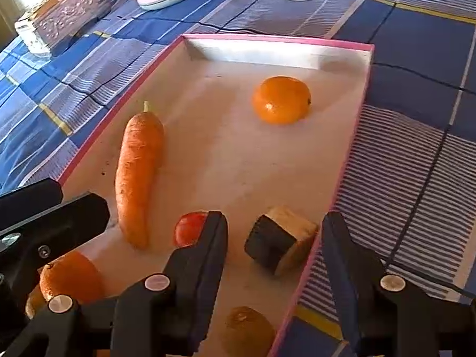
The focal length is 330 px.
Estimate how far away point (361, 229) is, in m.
0.173
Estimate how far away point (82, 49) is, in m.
0.455
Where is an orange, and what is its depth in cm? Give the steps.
Pixel: (282, 99)
Endpoints: (251, 100), (311, 100)
Size in pixels = 311 - 251 = 60 px
Actual size: about 4.1 cm
Distance from the camera = focal length * actual size / size in pixels = 330 * 4.1 / 60 = 22.5 cm
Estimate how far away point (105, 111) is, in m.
0.301
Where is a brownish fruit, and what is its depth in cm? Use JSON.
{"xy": [248, 333], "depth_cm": 12.6}
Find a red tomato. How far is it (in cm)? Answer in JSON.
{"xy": [189, 227], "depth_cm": 16.7}
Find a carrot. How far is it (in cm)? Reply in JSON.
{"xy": [137, 171], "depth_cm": 20.3}
